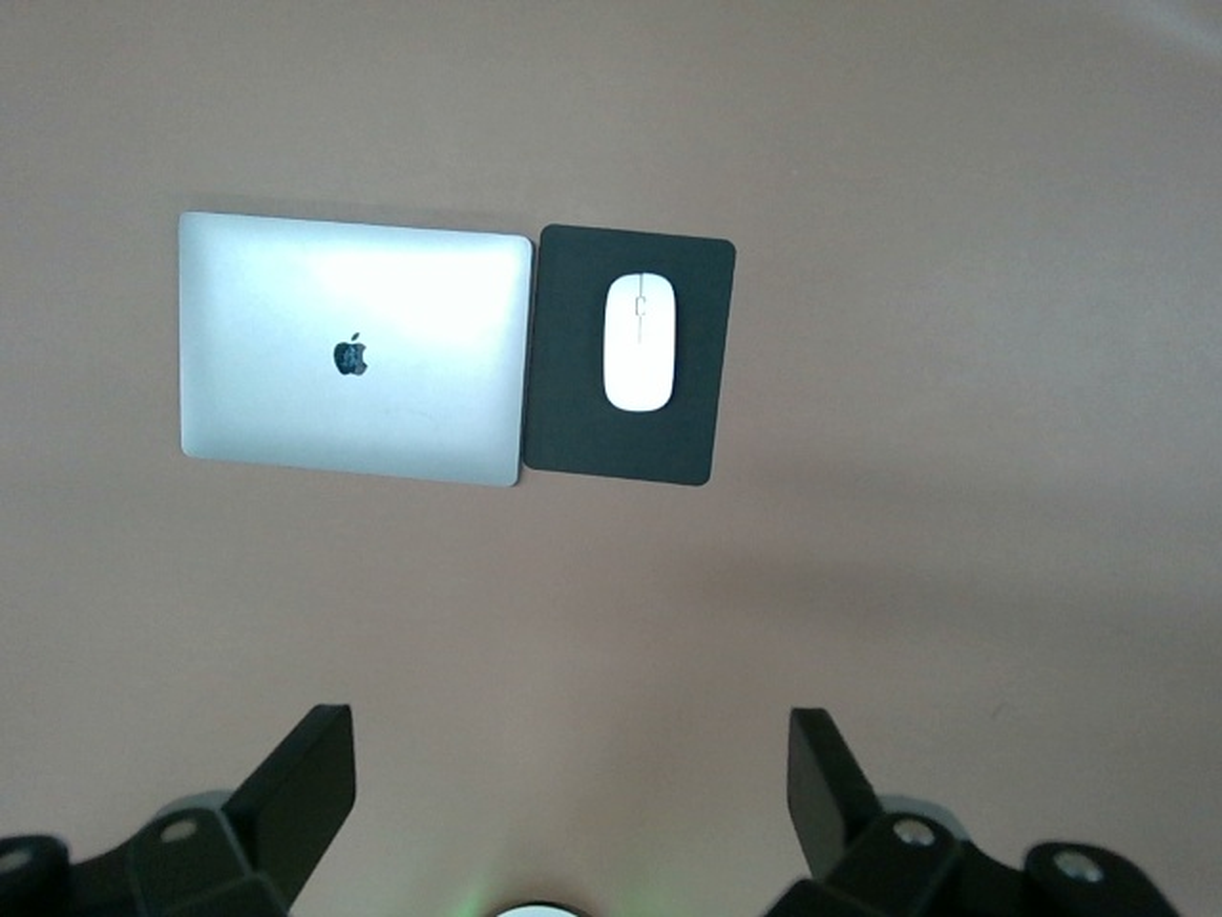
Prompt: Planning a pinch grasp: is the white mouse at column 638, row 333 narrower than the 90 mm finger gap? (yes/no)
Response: yes

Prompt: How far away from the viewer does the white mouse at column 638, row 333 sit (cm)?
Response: 61.4 cm

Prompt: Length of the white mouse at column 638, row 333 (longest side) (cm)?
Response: 11.4 cm

